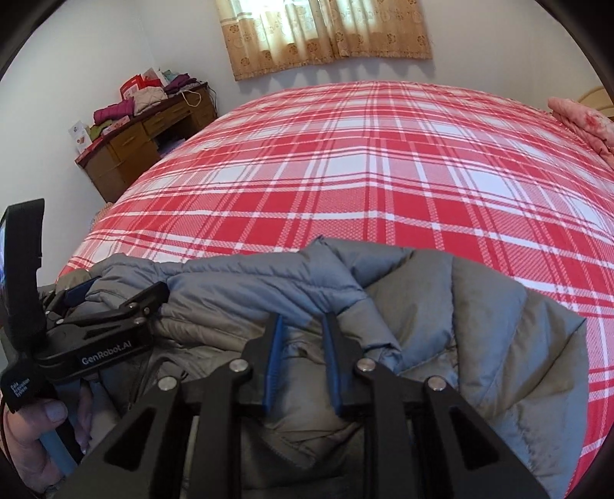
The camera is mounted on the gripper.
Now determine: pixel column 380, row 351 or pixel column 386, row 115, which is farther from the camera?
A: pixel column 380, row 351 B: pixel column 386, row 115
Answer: B
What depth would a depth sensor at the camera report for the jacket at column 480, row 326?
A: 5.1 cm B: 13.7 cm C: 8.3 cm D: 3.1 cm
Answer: C
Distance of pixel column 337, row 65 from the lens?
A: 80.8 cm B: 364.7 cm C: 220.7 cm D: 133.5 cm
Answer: D
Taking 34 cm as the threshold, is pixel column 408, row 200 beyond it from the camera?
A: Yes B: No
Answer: B
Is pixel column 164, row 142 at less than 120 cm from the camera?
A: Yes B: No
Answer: B
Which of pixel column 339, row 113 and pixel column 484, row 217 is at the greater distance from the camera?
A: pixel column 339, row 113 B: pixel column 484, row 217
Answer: A
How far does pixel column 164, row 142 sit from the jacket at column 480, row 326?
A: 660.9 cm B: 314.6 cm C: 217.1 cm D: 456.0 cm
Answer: C
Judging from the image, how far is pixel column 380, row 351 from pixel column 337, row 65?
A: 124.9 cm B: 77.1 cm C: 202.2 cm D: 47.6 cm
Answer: C
